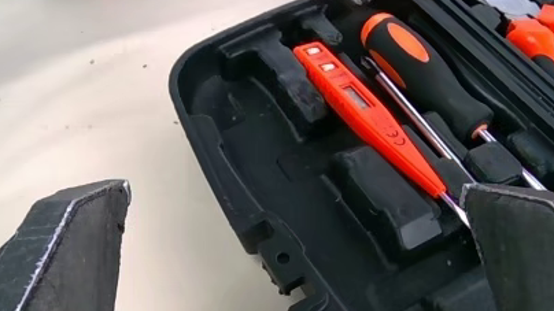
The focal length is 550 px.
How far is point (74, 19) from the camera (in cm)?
32.4
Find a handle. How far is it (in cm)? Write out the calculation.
Location: (399, 51)
Opposite edges: (409, 92), (442, 59)
Size in pixels = √((442 − 409)² + (92 − 59)²) = 47 px
Physical size ≈ 2.2 cm
Distance = focal length × physical size ÷ size in pixels = 550 × 2.2 ÷ 47 = 25.7 cm
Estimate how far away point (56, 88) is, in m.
0.292
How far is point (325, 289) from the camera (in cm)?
19.4
